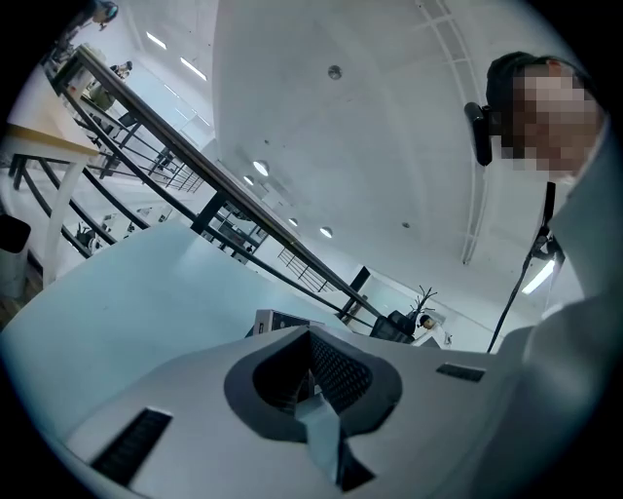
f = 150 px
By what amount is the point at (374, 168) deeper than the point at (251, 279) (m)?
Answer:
around 2.21 m
